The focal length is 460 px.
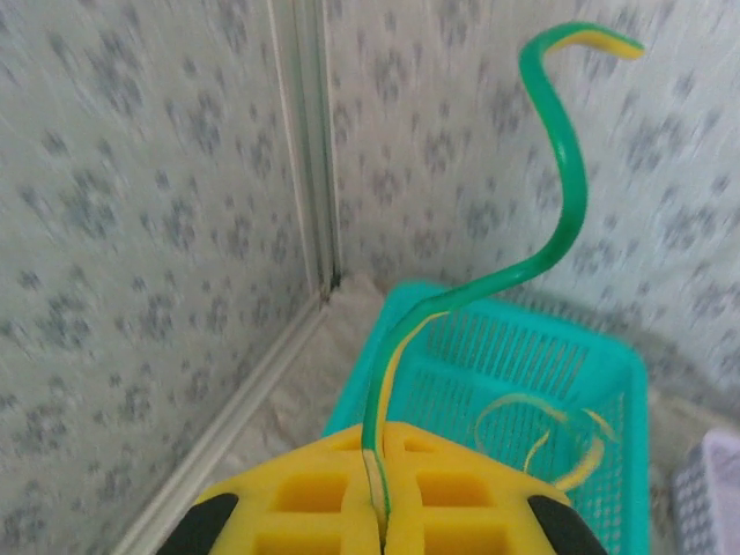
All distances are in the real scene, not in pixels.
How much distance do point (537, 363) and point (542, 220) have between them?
0.518 ft

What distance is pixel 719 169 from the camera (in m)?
0.344

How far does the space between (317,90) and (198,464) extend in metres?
0.409

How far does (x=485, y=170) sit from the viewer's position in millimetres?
443

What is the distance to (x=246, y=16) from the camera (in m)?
0.369

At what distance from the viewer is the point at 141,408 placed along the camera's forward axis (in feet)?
1.396

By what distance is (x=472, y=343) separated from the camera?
20.19 inches

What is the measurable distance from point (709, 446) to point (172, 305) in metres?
0.506

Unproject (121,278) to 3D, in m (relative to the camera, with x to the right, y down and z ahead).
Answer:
(-0.197, 0.000, 0.350)

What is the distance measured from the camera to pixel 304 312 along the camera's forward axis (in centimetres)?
63.5

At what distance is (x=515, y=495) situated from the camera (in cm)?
6.3

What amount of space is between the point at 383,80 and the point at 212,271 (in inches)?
9.75

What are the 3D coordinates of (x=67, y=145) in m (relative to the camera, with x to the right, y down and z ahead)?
(-0.189, -0.082, 0.276)

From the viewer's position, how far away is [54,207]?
0.282 m

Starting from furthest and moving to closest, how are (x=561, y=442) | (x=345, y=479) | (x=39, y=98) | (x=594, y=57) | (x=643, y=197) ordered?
1. (x=561, y=442)
2. (x=643, y=197)
3. (x=594, y=57)
4. (x=39, y=98)
5. (x=345, y=479)

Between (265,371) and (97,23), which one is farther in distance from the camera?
(265,371)

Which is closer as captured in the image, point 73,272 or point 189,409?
point 73,272

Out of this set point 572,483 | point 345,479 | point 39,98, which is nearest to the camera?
point 345,479

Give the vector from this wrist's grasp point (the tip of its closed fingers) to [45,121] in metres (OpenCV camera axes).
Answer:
(-0.192, -0.125, 0.167)

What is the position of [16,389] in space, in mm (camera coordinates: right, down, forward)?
(-243, 75, 303)

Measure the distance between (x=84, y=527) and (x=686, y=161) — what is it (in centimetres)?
60.8

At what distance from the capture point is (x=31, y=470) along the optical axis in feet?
1.106

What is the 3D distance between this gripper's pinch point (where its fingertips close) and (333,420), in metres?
0.321

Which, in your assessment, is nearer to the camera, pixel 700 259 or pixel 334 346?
pixel 700 259

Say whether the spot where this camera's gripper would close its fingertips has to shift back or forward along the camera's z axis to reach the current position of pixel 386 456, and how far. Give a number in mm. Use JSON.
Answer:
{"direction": "back", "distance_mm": 18}

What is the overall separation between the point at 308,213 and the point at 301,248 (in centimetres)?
5.6

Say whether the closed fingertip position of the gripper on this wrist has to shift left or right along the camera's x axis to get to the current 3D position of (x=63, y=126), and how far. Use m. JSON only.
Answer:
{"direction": "left", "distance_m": 0.189}
